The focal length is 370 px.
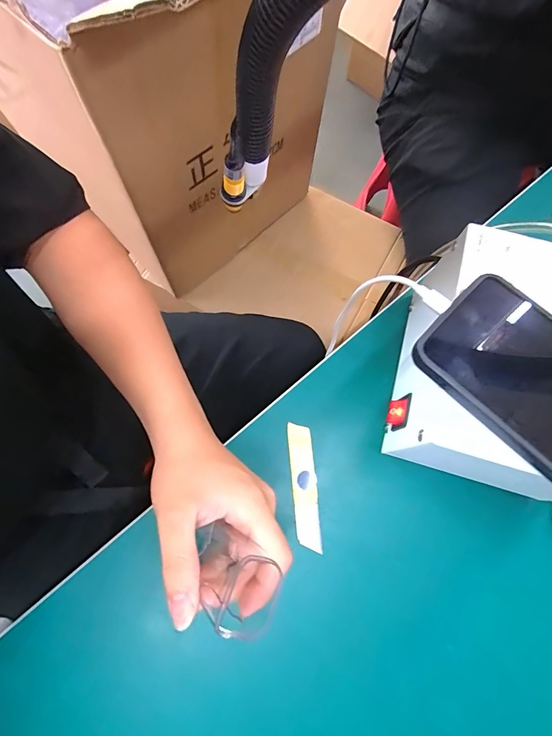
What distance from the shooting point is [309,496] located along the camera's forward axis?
0.298 meters

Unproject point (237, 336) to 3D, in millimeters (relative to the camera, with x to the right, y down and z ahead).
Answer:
(-58, -48, 537)

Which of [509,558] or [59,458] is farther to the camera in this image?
[59,458]

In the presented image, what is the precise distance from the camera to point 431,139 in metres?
0.611

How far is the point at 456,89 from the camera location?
0.554 meters

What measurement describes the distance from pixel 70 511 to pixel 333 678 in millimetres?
314

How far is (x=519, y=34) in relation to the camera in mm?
452

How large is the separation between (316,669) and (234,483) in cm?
26.0

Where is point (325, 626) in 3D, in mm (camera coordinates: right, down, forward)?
(48, 258, 372)

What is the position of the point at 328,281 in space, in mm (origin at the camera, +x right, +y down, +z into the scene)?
(100, -170, 715)

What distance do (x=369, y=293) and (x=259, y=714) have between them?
61.0 centimetres

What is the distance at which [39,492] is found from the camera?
1.269 feet

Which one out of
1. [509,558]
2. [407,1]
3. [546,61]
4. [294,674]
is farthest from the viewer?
[407,1]

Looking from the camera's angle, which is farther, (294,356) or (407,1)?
(407,1)

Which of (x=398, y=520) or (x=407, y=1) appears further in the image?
(x=407, y=1)

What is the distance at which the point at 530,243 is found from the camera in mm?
251

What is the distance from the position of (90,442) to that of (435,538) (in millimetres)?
382

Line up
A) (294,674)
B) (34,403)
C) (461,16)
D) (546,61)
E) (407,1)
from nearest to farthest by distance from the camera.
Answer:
(294,674) < (34,403) < (546,61) < (461,16) < (407,1)

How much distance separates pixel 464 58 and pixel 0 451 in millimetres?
774

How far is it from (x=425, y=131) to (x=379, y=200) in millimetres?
580

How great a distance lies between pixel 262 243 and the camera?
0.740 metres

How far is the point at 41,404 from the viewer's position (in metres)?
0.408

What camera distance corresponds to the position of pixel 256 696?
14.13 inches
